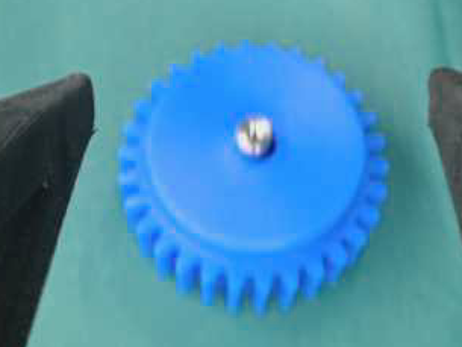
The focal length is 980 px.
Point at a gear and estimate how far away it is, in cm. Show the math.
Location: (253, 171)
Edge pixels: (174, 275), (329, 73)
Size in pixels = √((329 − 174)² + (275 − 73)²) = 255 px
Physical size ≈ 8.6 cm
Distance from the camera = focal length × physical size ÷ size in pixels = 980 × 8.6 ÷ 255 = 33.1 cm
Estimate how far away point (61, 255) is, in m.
0.343
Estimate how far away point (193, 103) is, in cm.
33.3
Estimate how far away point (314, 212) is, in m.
0.317
